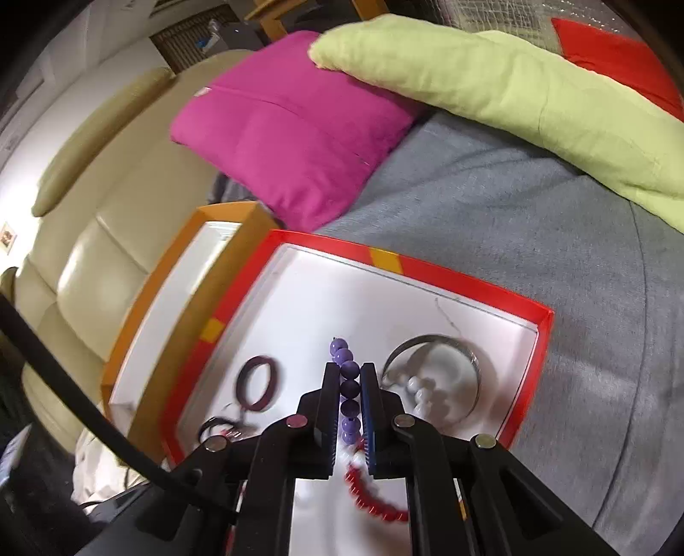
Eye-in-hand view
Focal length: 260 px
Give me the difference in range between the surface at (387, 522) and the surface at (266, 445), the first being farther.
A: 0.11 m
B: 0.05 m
B
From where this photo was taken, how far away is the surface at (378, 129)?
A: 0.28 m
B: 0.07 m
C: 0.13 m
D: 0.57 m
A
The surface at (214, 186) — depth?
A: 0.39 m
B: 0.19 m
A
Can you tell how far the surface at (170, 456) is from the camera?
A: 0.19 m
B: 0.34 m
A
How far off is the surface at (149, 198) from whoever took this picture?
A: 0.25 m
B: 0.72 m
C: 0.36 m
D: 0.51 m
C
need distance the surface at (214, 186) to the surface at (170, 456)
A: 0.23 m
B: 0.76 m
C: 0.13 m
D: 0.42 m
D
